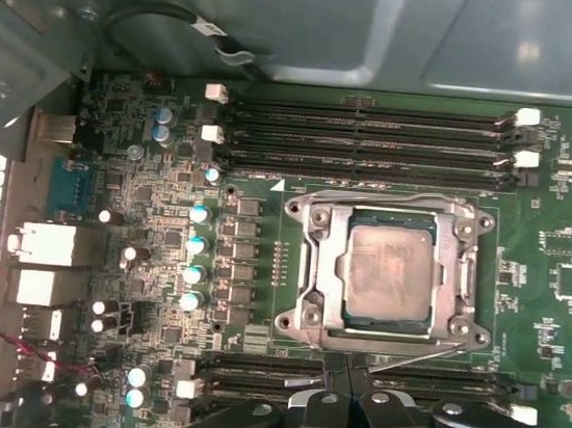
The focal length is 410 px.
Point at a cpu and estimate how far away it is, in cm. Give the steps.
Location: (389, 277)
Edge pixels: (386, 320), (389, 227)
Size in pixels = sqrt((389 - 386)^2 + (320 - 227)^2) = 93 px
Actual size ≈ 4.3 cm
Distance from the camera = focal length * actual size / size in pixels = 410 * 4.3 / 93 = 19.0 cm
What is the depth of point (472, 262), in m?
0.195
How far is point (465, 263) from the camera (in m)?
0.194
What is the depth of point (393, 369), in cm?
19.3
